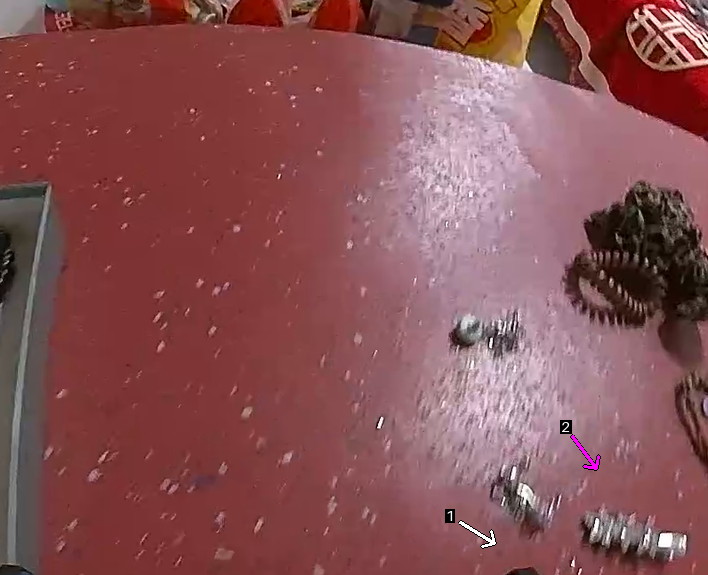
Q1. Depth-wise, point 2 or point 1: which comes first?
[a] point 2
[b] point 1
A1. [b] point 1

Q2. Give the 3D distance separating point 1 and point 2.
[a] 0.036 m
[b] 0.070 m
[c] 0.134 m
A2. [b] 0.070 m

